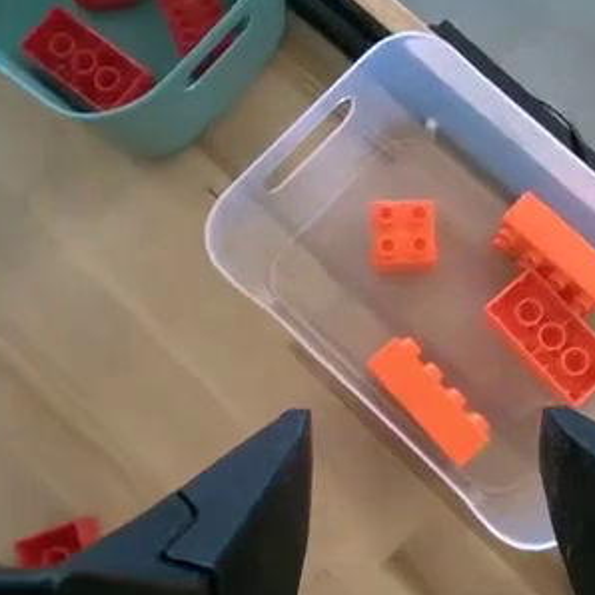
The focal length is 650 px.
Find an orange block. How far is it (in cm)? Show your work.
Position in the image: (432, 402)
Edge pixels: (384, 347), (476, 450)
Apparent size = √((476 - 384)² + (450 - 347)²) = 138 px
True size ≈ 6.3 cm
Distance = focal length · true size / apparent size = 650 · 6.3 / 138 = 29.7 cm
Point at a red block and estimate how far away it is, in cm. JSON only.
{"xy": [104, 80], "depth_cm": 34.5}
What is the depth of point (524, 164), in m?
0.310
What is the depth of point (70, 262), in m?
0.351
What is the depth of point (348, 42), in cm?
36.4
